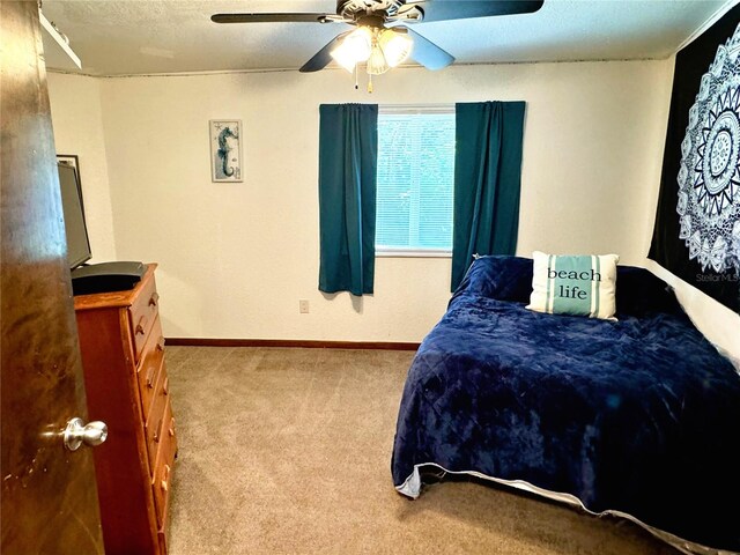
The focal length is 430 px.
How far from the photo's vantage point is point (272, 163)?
11.4 ft

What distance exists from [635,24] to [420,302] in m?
2.27

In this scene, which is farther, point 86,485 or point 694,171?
point 694,171

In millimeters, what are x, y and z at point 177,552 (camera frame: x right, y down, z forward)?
(-745, 1063, 1667)

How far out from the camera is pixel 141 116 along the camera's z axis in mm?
3438

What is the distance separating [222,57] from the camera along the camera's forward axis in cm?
298

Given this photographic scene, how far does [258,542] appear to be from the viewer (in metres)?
1.70

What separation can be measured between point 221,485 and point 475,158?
270 centimetres

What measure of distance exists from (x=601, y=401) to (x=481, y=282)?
132cm

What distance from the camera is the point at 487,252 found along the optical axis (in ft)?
11.0

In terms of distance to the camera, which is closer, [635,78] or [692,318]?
[692,318]

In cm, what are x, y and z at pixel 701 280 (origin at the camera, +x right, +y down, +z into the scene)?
(177, 2, 231)

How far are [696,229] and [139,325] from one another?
9.17ft

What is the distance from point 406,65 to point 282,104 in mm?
996

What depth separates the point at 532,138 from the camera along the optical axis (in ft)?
10.6

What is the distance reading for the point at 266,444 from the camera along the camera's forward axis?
2.33 meters

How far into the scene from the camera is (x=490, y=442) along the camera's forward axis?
181 centimetres

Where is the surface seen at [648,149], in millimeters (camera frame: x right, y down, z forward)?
(2020, -928, 3129)

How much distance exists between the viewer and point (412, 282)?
11.7ft

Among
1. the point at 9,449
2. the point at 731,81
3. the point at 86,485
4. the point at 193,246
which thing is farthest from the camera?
the point at 193,246

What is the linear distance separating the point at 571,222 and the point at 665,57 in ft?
4.08

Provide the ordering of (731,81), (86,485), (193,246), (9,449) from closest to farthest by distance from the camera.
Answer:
1. (9,449)
2. (86,485)
3. (731,81)
4. (193,246)

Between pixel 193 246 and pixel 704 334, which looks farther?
pixel 193 246
